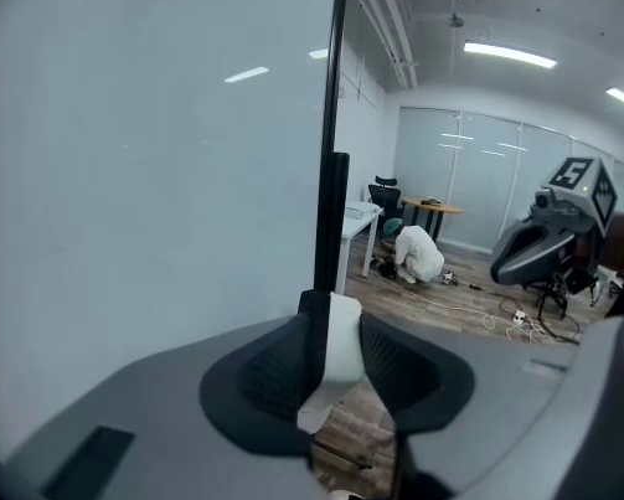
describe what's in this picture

A gripper's dark jaws close around a white object at the black edge of a large glossy panel, with another gripper with black-and-white markers at right and a person in white crouching by cables on a wood-look floor behind.

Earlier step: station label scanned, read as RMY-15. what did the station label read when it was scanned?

RMY-15

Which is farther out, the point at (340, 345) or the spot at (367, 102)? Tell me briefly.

the spot at (367, 102)

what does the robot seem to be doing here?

Gripping a white object by a board's edge

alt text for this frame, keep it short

Gripper at whiteboard edge in an office

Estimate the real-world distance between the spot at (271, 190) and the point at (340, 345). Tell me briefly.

About 0.11 metres.

